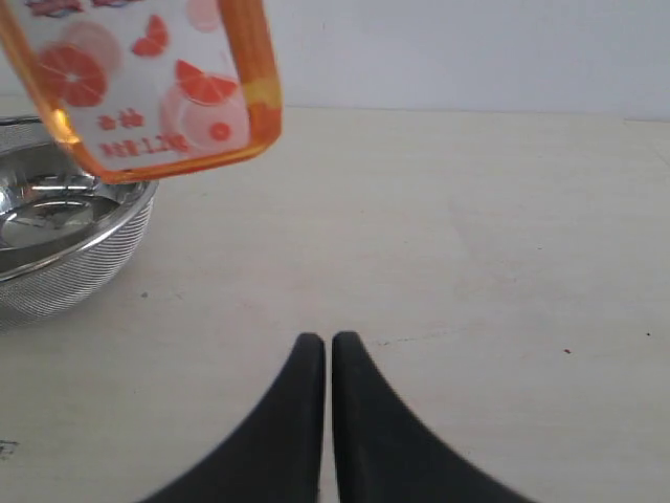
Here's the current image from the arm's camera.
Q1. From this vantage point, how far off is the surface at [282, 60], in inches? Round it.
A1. approx. 25 inches

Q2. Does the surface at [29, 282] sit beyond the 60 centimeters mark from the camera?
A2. nope

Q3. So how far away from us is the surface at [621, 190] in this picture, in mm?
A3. approx. 526 millimeters

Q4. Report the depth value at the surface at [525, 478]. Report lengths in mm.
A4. approx. 271 millimeters

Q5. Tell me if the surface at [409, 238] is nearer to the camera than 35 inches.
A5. yep

